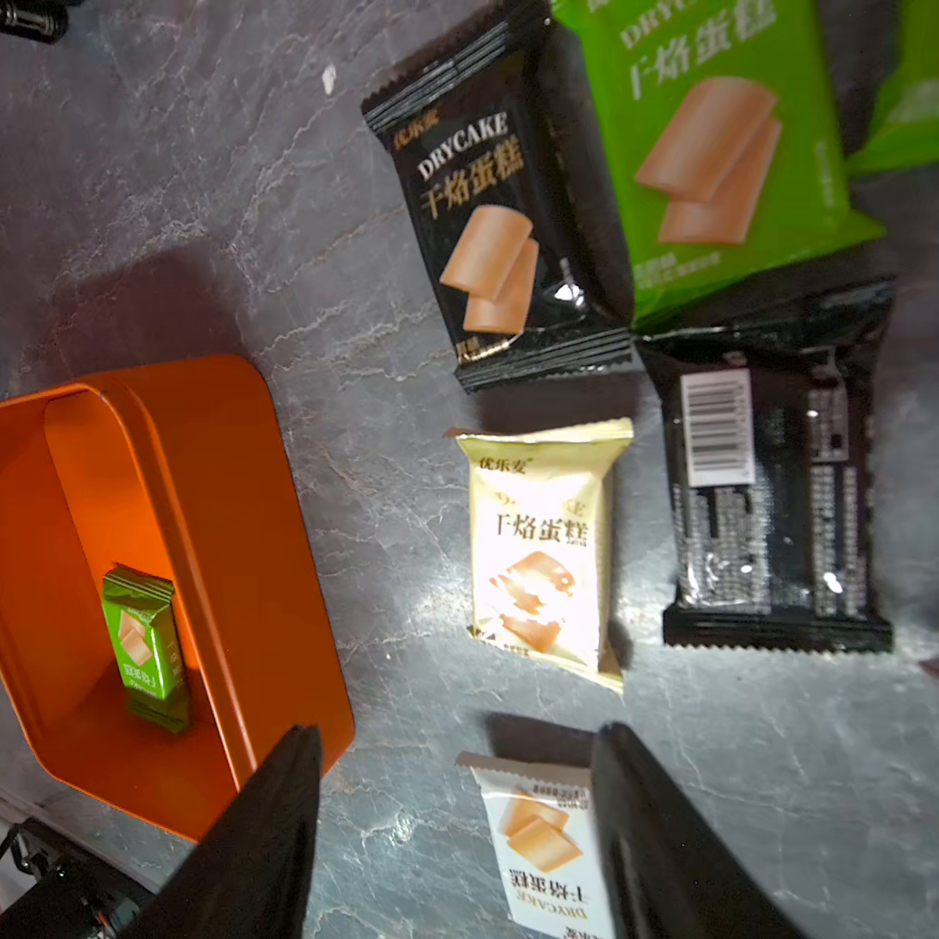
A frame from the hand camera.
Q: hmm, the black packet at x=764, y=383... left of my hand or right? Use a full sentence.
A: Compared with the jaws, the black packet at x=764, y=383 is off to the right.
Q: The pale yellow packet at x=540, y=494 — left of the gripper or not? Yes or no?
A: No.
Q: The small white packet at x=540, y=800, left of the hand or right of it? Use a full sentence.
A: Relative to the end effector, the small white packet at x=540, y=800 falls on the right.
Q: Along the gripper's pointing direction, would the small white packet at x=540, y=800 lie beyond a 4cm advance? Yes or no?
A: Yes.
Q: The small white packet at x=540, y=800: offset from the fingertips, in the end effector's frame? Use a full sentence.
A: The TCP reaches the small white packet at x=540, y=800 after a tool-frame translation of 0.031m right, 0.098m down and 0.056m forward.
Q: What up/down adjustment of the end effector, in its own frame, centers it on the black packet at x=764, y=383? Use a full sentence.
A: For the arm to point straight at the black packet at x=764, y=383, its up/down shift in the gripper frame is 0.048m up.
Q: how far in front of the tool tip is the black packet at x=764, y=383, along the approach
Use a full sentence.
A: In the gripper's forward direction, the gap from the tips to the black packet at x=764, y=383 measures 0.057m.
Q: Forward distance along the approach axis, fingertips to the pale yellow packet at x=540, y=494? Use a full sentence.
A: Along the gripper's pointing direction, the pale yellow packet at x=540, y=494 lies ahead of the fingertips by 0.074m.
